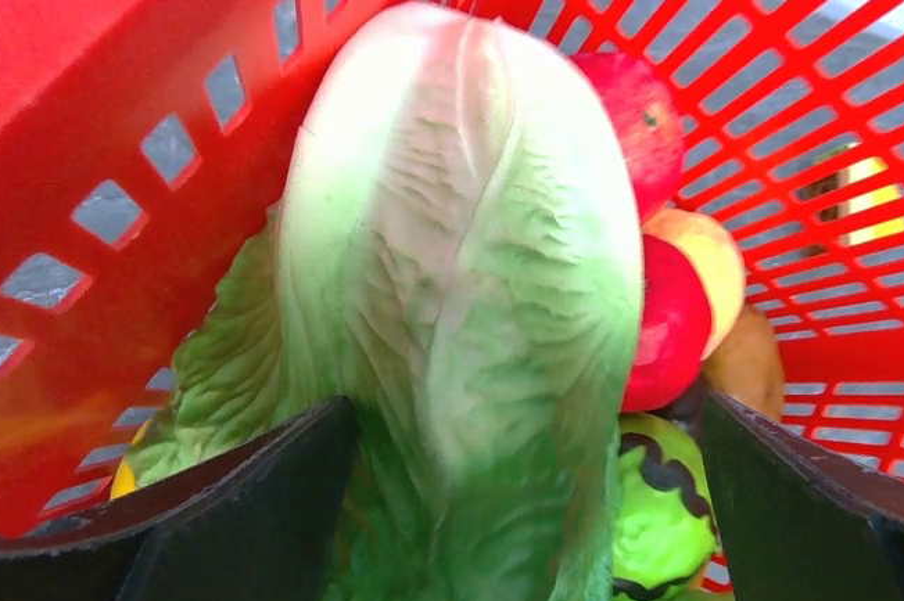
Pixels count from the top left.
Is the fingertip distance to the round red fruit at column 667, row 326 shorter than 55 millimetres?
no

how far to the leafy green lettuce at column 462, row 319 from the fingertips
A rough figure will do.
3 centimetres

